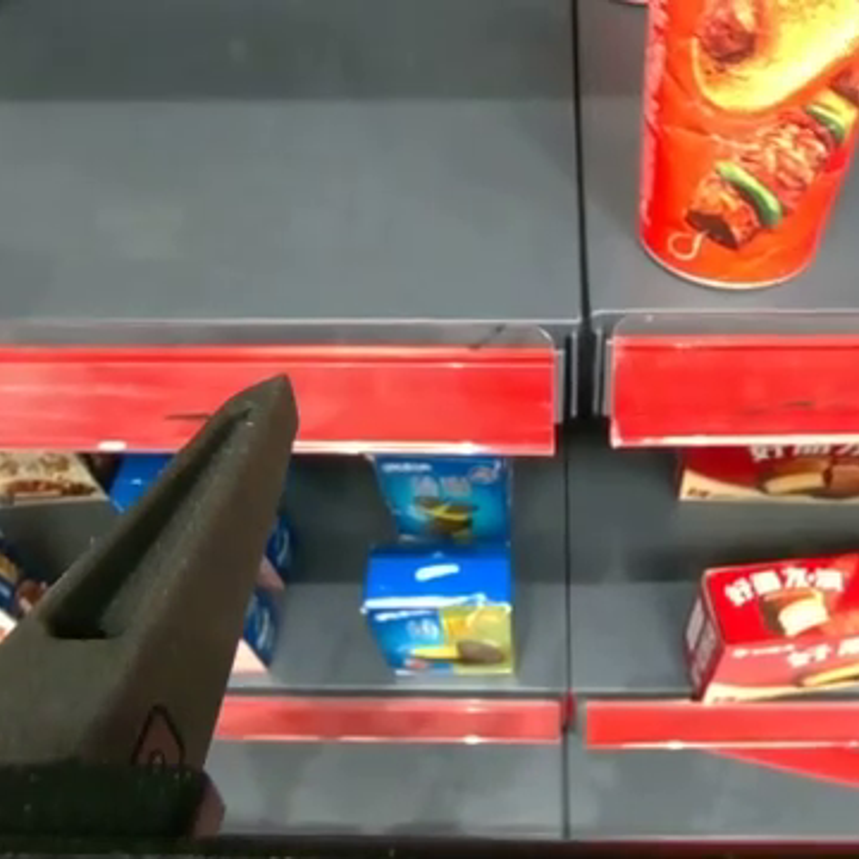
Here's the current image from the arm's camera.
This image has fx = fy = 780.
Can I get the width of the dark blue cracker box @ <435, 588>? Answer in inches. 3.5 in
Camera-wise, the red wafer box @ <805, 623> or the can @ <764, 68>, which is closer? the can
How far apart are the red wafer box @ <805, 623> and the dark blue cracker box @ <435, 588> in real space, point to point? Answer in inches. 8.9 in
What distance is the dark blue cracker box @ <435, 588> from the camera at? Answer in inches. 18.6 in
